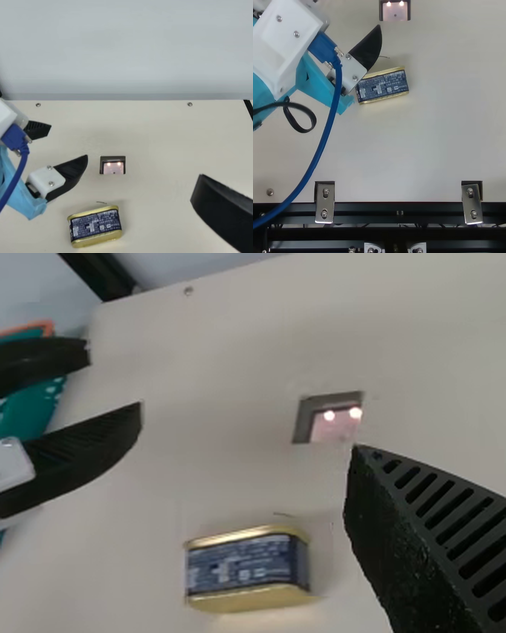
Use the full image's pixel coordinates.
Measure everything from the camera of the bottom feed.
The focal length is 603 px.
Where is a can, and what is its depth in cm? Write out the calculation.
Location: (248, 570)
Edge pixels: (186, 575), (308, 563)
Apparent span = √((308 - 186)² + (575 - 563)²) = 123 px
Real span ≈ 9.6 cm
Distance from the camera = focal length × real span / apparent span = 603 × 9.6 / 123 = 47.1 cm
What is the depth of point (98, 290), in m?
0.823
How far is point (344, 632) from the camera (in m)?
0.442
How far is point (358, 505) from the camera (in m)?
0.116
